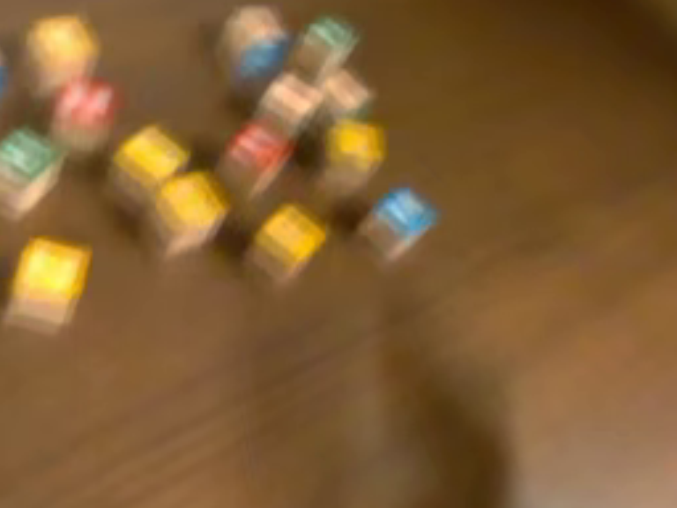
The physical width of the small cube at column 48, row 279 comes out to three centimetres.
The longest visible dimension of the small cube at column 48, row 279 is five centimetres.
